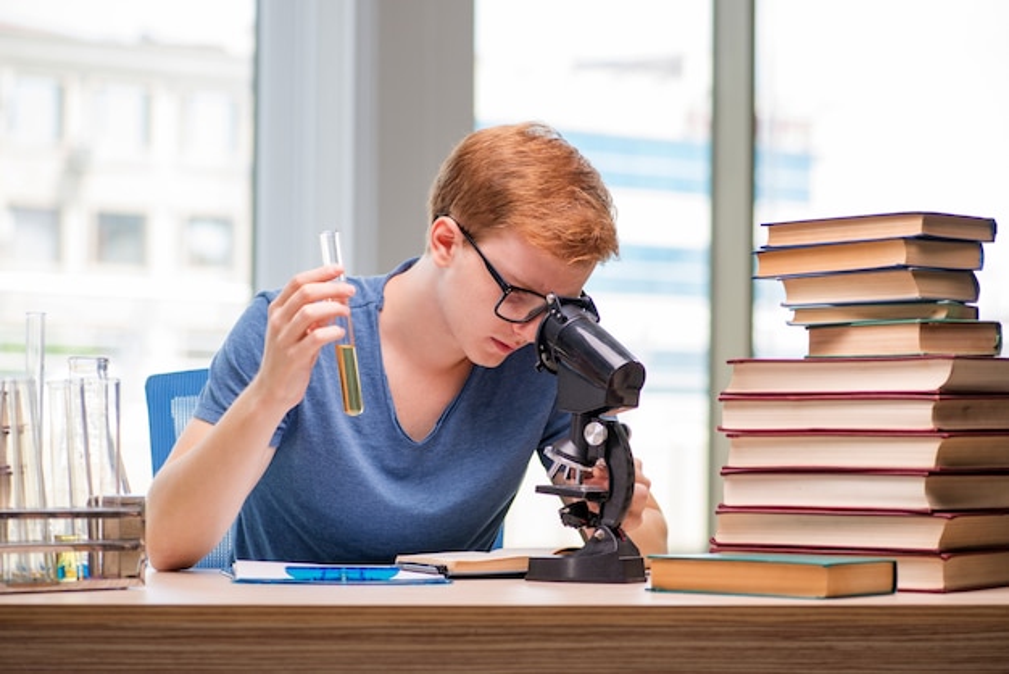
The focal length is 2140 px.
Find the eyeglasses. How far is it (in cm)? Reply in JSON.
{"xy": [516, 294], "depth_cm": 200.8}
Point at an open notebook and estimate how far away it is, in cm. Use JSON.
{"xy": [328, 574], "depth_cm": 171.8}
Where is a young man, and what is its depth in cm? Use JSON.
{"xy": [408, 381], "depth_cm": 216.4}
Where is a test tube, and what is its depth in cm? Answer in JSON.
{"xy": [348, 336], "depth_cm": 184.4}
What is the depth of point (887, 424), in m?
1.79
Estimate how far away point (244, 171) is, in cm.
309.1
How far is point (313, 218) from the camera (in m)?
3.04
